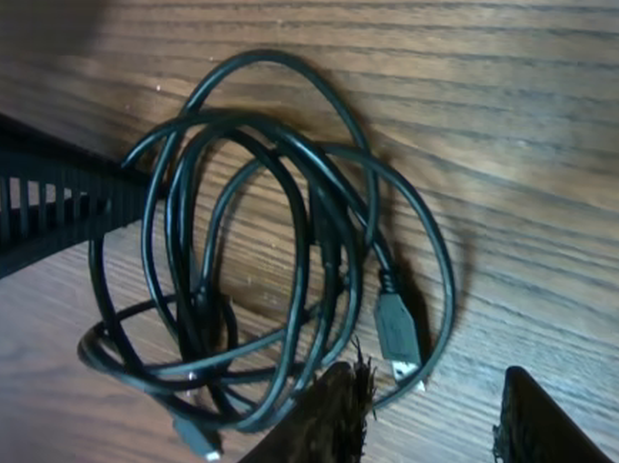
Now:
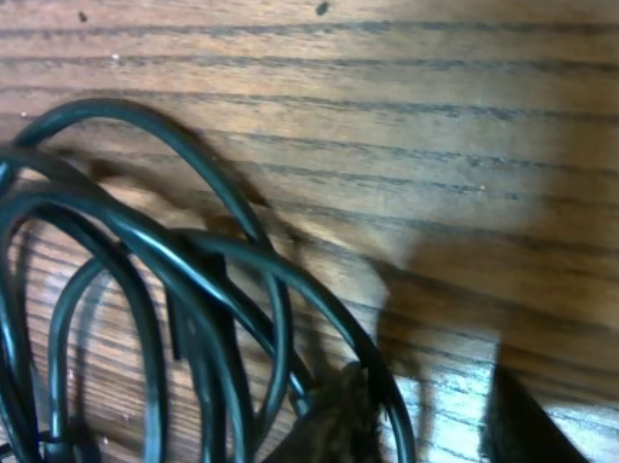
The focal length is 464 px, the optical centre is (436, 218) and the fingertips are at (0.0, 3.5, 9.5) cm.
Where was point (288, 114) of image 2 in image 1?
[390, 60]
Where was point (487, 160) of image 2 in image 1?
[516, 91]
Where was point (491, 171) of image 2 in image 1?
[518, 98]
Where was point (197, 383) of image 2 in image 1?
[324, 252]
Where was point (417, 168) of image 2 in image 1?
[471, 96]
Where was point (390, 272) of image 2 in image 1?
[448, 167]
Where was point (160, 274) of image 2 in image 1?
[303, 169]
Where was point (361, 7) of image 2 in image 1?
out of view
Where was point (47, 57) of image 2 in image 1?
[234, 21]
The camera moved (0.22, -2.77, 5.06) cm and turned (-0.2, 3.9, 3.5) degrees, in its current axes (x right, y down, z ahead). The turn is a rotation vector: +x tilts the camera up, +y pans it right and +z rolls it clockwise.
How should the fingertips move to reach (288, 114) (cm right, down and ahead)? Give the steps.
Same point in image 1: (390, 60)
Lens distortion: small
Corrected for the turn = (390, 60) rotated by (0.2, -3.9, -3.5) degrees = (348, 61)
Shift in x = 348 − 288 = 60 px
Pixels from centre = 348 − 436 = -88 px
Depth = (focal length × move right − pixels from centre × move ahead) ÷ shift = (464 × 0.22 − (-88) × 5.06) ÷ 60 = (102.08 − (-445.28)) ÷ 60 = 547.36 ÷ 60 = 9.1 cm
Right of the camera = (x − centre x) × depth ÷ focal length = (288 − 436) × 9.1 ÷ 464 = -2.9 cm
Down from the camera = (y − centre y) × depth ÷ focal length = (114 − 218) × 9.1 ÷ 464 = -2.0 cm
Offset = (right, down, depth) − fingertips = (-2.9, -2.0, 9.1) − (0.0, 3.5, 9.5) = (-2.9, -5.5, -0.4) cm
Would closing now pinch that exact spot? no
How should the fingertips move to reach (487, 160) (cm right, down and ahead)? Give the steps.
Same point in image 1: (516, 91)
Lens distortion: small
Corrected for the turn = (516, 91) rotated by (0.2, -3.9, -3.5) degrees = (476, 87)
Shift in y = 87 − 160 = -73 px
Pixels from centre = 87 − 218 = -131 px
Depth = (focal length × move down − pixels from centre × move ahead) ÷ shift = (464 × (-2.77) − (-131) × 5.06) ÷ (-73) = (-1285.28 − (-662.86)) ÷ (-73) = -622.42 ÷ (-73) = 8.5 cm
Right of the camera = (x − centre x) × depth ÷ focal length = (487 − 436) × 8.5 ÷ 464 = 0.9 cm
Down from the camera = (y − centre y) × depth ÷ focal length = (160 − 218) × 8.5 ÷ 464 = -1.1 cm
Offset = (right, down, depth) − fingertips = (0.9, -1.1, 8.5) − (0.0, 3.5, 9.5) = (0.9, -4.6, -1.0) cm
Would closing now pinch that exact spot? no
